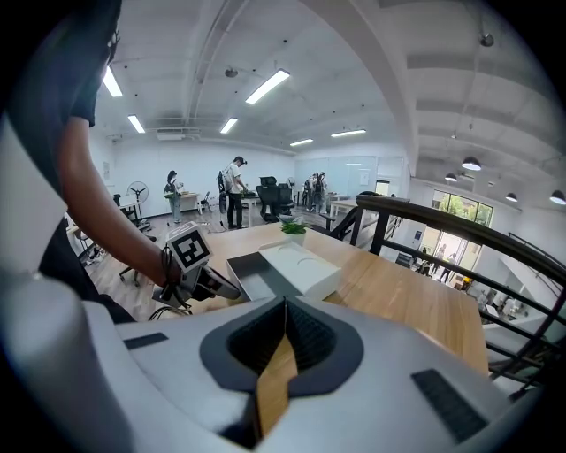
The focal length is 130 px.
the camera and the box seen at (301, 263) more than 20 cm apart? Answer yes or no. yes
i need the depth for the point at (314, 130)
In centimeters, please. The point at (314, 130) sits about 491.6 cm away.
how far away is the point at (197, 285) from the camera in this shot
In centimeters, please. Close to 23.1 cm.
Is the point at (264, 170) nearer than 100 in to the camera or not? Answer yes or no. no
